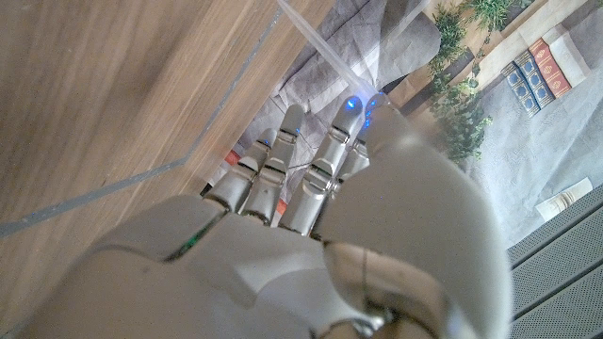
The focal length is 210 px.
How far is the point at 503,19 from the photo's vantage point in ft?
1.604

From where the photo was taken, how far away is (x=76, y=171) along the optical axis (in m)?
0.189

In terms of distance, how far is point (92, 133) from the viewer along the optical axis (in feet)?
0.578

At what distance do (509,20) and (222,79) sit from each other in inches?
25.71

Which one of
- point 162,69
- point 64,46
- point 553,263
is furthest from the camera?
point 553,263

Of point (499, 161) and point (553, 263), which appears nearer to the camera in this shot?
point (499, 161)

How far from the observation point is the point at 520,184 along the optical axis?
59.4cm

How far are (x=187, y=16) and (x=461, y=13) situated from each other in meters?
0.596

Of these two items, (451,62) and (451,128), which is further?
(451,128)

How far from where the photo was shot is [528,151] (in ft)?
1.853

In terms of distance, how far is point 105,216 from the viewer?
0.281 metres

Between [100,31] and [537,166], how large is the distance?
0.882m

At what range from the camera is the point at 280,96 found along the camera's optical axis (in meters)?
0.589

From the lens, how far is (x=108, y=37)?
0.137 metres

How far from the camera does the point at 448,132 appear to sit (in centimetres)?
56.3

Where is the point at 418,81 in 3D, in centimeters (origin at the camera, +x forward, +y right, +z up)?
(54.7, 29.5, 22.9)

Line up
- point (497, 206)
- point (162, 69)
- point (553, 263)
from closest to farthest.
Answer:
point (162, 69) → point (497, 206) → point (553, 263)

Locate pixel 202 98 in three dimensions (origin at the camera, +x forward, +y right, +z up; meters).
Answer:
(0.289, -0.142, 0.100)

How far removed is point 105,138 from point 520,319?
1952 mm

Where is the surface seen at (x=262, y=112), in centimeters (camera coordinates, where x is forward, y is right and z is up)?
(60.4, -12.3, 17.1)

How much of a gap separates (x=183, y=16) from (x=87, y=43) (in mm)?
74

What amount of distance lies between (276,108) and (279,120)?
3.0 centimetres
